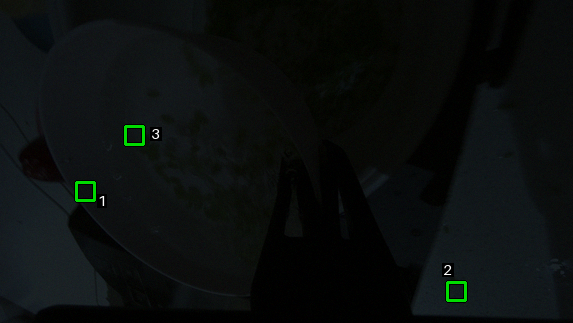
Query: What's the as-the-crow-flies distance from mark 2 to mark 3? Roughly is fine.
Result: 370 millimeters.
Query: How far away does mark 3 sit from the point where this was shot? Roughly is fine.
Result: 169 millimeters.
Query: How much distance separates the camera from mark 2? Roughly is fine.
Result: 331 millimeters.
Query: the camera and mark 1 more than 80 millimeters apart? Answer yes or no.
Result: Yes.
